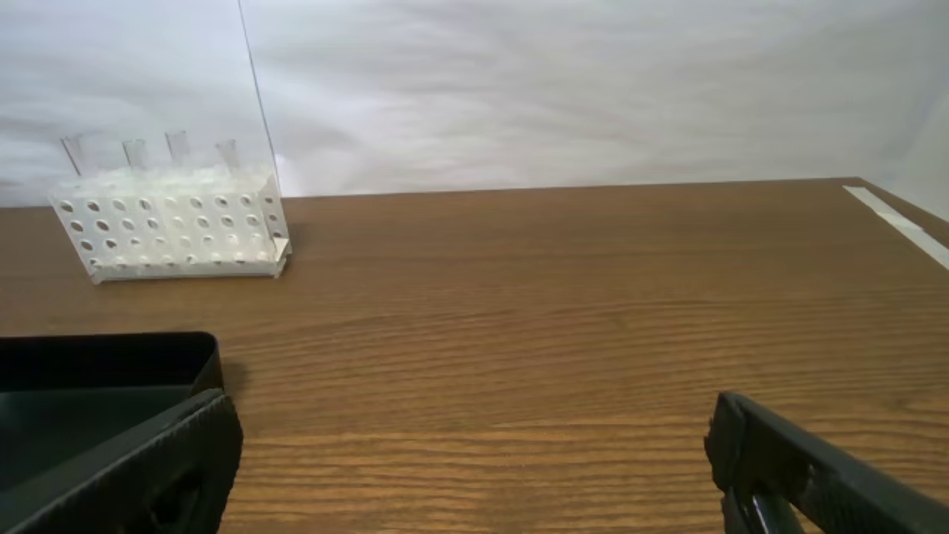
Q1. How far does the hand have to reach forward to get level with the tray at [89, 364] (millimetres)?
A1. 151

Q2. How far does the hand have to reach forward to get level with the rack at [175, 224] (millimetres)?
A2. 298

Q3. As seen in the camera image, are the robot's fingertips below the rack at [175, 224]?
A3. yes

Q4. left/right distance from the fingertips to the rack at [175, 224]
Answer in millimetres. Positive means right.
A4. -288

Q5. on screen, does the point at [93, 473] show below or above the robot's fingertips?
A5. below

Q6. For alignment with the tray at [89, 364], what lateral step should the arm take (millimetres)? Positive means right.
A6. -271

